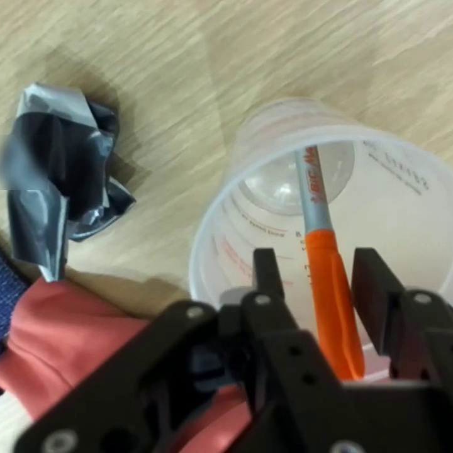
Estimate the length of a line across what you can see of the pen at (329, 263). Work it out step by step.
Actual span: about 1.4 cm
Edge pixels: (308, 268), (342, 261)
Span in pixels = sqrt((342 - 308)^2 + (268 - 261)^2) = 35 px
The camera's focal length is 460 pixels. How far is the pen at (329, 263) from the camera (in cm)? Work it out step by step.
Distance = focal length * actual span / span in pixels = 460 * 1.4 / 35 = 18.4 cm
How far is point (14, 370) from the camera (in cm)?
27.1
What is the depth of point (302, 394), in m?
0.08
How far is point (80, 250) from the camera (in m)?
0.26
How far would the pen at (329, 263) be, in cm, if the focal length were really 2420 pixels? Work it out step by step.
Distance = focal length * actual span / span in pixels = 2420 * 1.4 / 35 = 96.8 cm
